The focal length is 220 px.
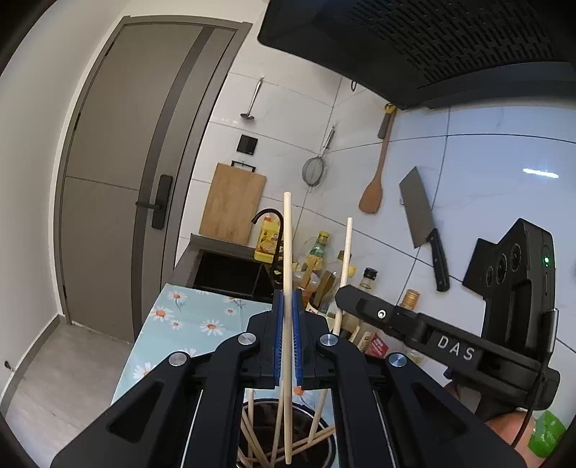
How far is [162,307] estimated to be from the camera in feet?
1.640

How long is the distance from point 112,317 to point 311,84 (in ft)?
6.210

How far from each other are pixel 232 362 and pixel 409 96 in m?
0.650

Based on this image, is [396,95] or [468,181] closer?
[468,181]

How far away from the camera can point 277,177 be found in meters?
1.106

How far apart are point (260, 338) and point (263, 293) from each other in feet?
3.251

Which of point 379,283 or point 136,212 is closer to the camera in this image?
point 379,283

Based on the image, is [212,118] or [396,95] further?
[212,118]

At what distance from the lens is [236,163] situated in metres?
1.035

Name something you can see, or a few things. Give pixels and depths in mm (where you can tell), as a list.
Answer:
- black sink (230, 274): 1083 mm
- black utensil holder (324, 454)
- grey door (119, 180): 901 mm
- cutting board (234, 205): 1073 mm
- pale wooden chopstick (287, 252): 137 mm
- cleaver (421, 220): 427 mm

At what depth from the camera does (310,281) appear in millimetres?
664

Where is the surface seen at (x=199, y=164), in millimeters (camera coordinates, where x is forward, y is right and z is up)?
(992, -447, 378)

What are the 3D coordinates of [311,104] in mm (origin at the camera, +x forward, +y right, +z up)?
(1036, 116, 736)

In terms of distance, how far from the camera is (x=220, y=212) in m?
1.061

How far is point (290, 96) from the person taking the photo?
3.270 ft

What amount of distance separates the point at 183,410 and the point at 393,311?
0.124 metres

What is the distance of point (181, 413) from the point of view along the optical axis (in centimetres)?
4.9

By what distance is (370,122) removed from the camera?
2.311 ft
